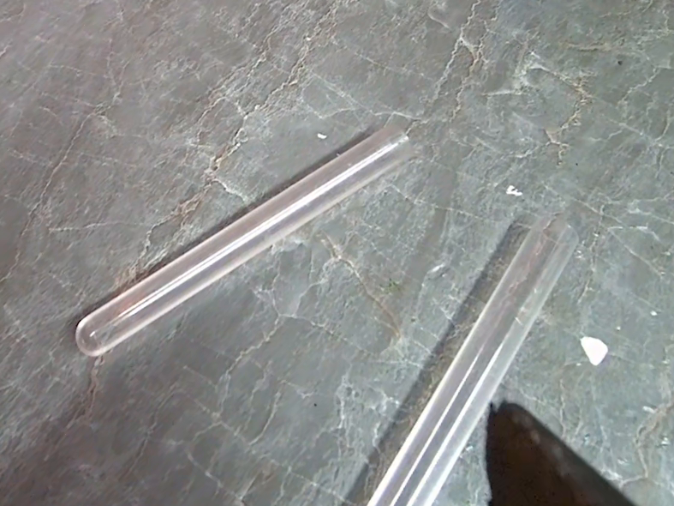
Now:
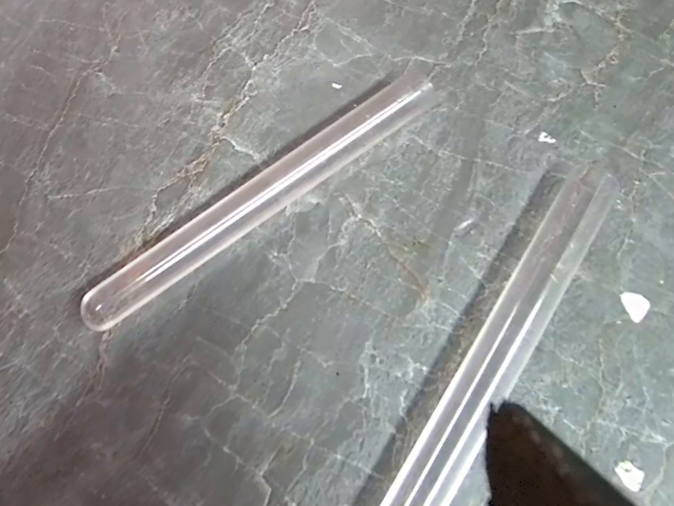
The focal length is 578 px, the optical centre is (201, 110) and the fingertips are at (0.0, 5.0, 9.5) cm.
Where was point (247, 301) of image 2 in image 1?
[233, 333]
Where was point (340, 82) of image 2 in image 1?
[325, 133]
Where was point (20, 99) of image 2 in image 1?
[27, 137]
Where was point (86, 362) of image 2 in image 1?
[78, 386]
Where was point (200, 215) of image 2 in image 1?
[191, 251]
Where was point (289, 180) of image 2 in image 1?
[274, 221]
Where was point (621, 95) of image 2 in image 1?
[582, 154]
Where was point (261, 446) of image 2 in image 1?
[241, 472]
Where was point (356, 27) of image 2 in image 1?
[341, 83]
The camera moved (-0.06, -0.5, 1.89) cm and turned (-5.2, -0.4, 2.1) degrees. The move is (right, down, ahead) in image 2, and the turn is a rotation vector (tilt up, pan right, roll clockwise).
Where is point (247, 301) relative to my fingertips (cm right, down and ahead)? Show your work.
Match in image 1: (233, 333)
Lens distortion: small
With the camera's turn undone = (233, 333) rotated by (5.2, 0.4, -2.1) degrees = (243, 273)
Disparity in y = 273 - 301 = -28 px
Pixels from centre = 273 - 110 = 163 px
Depth = (focal length · move down - pixels from centre · move ahead) / disparity = (578 · (-0.5) - 163 · 1.89) / (-28) = (-289 - 308.07) / (-28) = -597.07 / (-28) = 21.3 cm
Right of the camera ≈ 1.7 cm
Down from the camera ≈ 6.6 cm
Offset = (right, down, depth) - fingertips = (1.7, 6.6, 21.3) - (0.0, 5.0, 9.5) = (1.7, 1.6, 11.8) cm
Between the fingers? no
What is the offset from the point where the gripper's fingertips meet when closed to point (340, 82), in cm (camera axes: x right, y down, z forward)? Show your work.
Match in image 1: (325, 133)
Lens distortion: small
With the camera's turn undone = (325, 133) rotated by (5.2, 0.4, -2.1) degrees = (329, 76)
Disparity in x = 329 - 340 = -11 px
Pixels from centre = 329 - 201 = 128 px
Depth = (focal length · move right - pixels from centre · move ahead) / disparity = (578 · (-0.06) - 128 · 1.89) / (-11) = (-34.68 - 241.92) / (-11) = -276.6 / (-11) = 25.1 cm
Right of the camera = (x - centre x) · depth / focal length = (340 - 201) · 25.1 / 578 = 6.0 cm
Down from the camera = (y - centre y) · depth / focal length = (82 - 110) · 25.1 / 578 = -1.2 cm
Offset = (right, down, depth) - fingertips = (6.0, -1.2, 25.1) - (0.0, 5.0, 9.5) = (6.0, -6.2, 15.6) cm
Between the fingers? no
